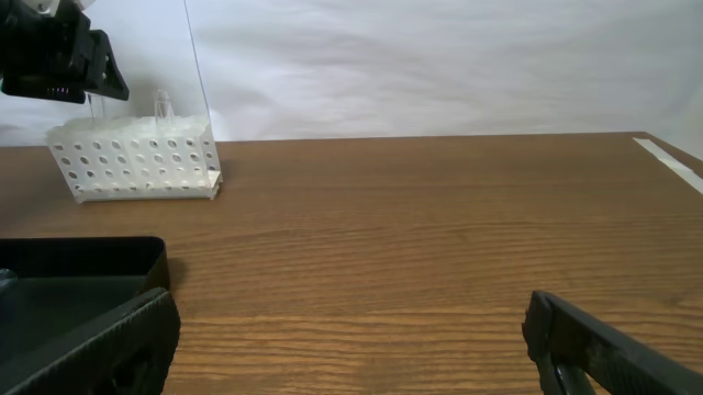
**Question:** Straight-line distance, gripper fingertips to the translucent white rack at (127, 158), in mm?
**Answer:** 447 millimeters

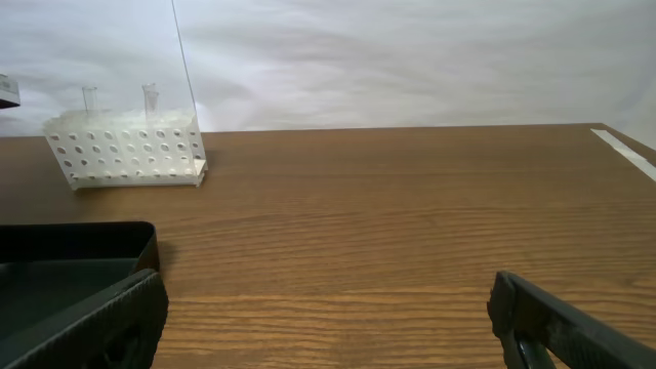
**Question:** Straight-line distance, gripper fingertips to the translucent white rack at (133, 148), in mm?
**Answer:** 436 millimeters

